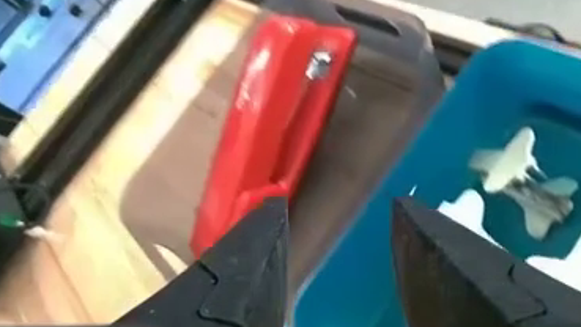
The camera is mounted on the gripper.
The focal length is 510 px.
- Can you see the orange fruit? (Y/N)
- N
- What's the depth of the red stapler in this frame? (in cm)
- Approximately 31.3 cm
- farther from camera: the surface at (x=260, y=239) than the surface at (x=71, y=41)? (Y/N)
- N
